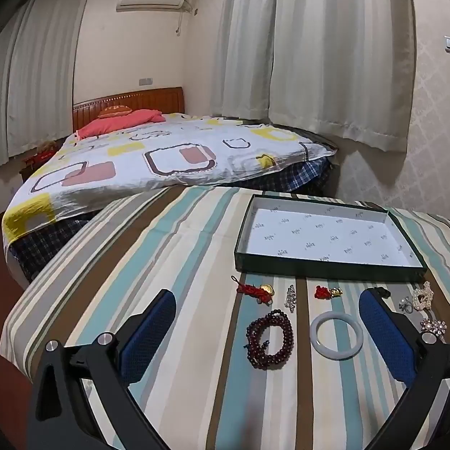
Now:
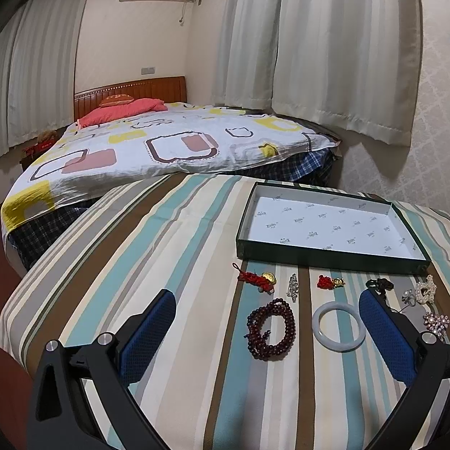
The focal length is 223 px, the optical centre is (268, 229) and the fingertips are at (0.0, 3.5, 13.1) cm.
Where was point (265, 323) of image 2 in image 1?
[264, 333]
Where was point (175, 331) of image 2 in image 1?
[176, 342]
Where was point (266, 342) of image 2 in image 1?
[265, 352]
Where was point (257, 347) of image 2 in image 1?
[257, 357]
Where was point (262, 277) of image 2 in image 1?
[260, 289]
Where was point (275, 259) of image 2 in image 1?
[273, 270]
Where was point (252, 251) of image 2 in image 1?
[250, 263]
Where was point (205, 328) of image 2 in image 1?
[205, 340]
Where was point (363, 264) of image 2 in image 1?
[359, 274]
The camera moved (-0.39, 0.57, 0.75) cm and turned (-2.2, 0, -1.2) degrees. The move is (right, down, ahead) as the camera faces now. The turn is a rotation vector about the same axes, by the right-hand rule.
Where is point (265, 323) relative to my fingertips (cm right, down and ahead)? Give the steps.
Same point in image 1: (264, 333)
Lens distortion: small
Without the rotation = (264, 333) rotated by (2.2, 0, 1.2) degrees = (262, 323)
Disparity in x = 262 - 265 = -3 px, too small to triangulate
Depth ≈ 24.2 cm
Right of the camera ≈ -0.3 cm
Down from the camera ≈ 10.9 cm
Offset = (right, down, depth) - fingertips = (-0.3, 10.9, 24.2) - (0.0, 3.5, 13.1) = (-0.3, 7.4, 11.1) cm
Between the fingers? no
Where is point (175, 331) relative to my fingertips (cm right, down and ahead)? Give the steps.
Same point in image 1: (176, 342)
Lens distortion: too large to triangulate
Depth ≈ 21.5 cm
Right of the camera ≈ -10.4 cm
Down from the camera ≈ 11.5 cm
Offset = (right, down, depth) - fingertips = (-10.4, 11.5, 21.5) - (0.0, 3.5, 13.1) = (-10.4, 8.0, 8.4) cm
Between the fingers? no
